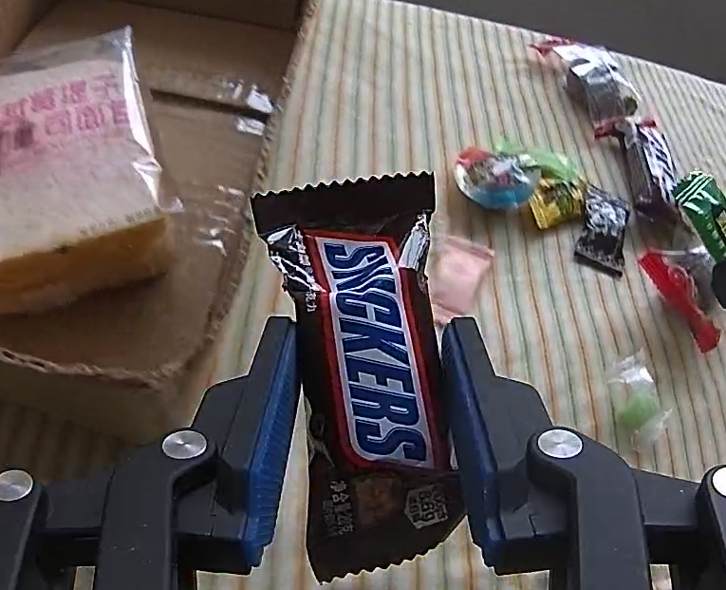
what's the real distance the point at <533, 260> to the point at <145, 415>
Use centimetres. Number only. 18.6
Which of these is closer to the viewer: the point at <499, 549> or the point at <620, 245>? point at <499, 549>
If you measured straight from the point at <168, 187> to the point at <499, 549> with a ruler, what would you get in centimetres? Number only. 16.3
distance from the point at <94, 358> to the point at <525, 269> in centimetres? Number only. 18.5
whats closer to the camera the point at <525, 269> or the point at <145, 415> point at <145, 415>
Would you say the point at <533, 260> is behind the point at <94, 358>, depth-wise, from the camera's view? yes
